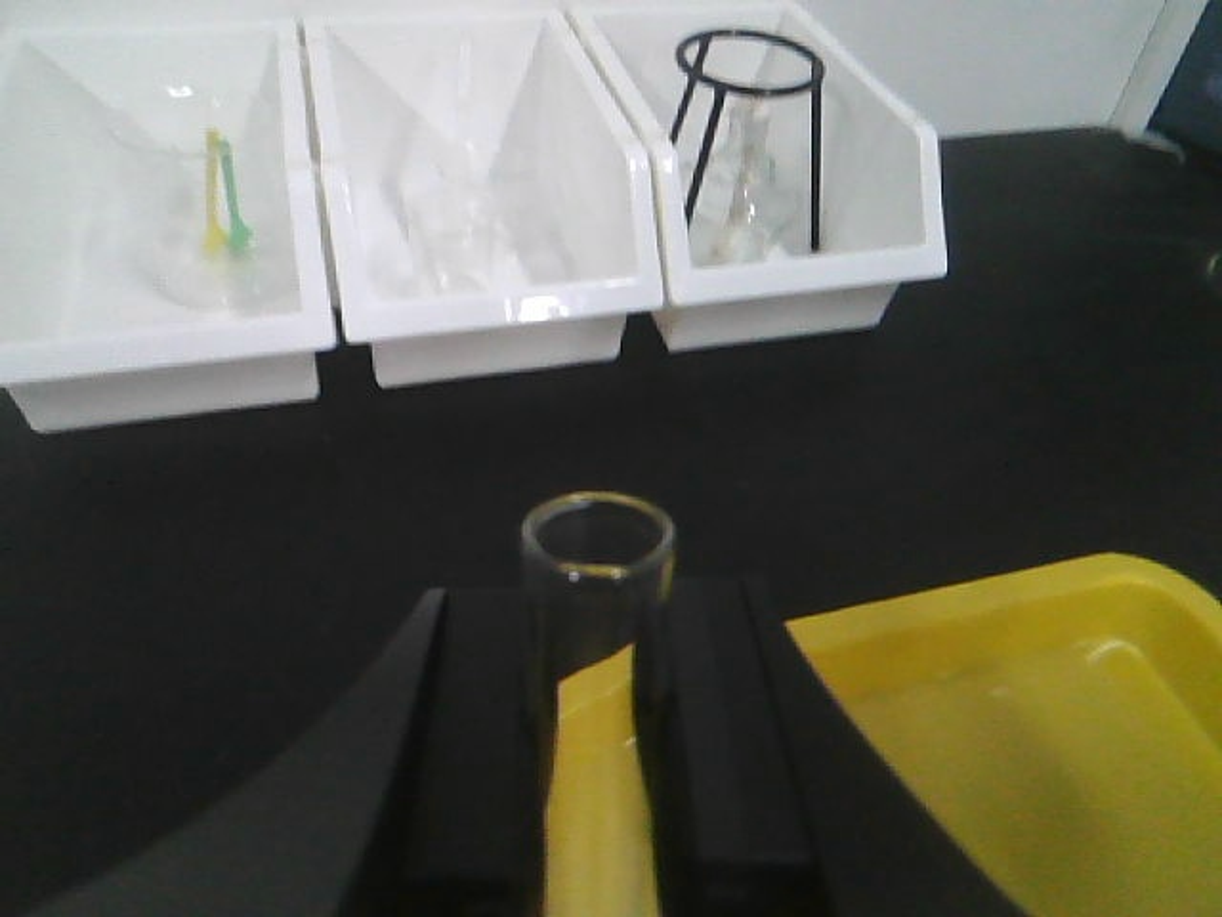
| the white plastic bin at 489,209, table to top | 4.4 inches |
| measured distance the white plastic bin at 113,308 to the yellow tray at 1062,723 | 19.6 inches |
